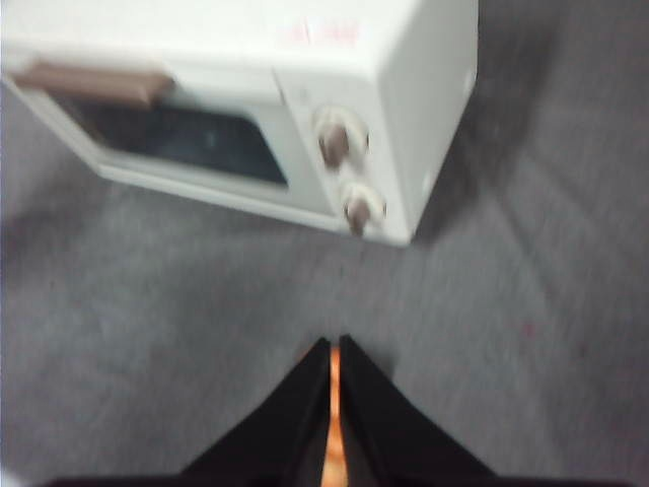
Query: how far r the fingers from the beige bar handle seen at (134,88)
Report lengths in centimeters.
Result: 24.5
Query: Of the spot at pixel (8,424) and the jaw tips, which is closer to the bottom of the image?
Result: the spot at pixel (8,424)
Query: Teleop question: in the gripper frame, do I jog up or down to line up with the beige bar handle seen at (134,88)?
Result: up
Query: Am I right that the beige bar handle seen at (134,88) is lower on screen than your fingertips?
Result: no
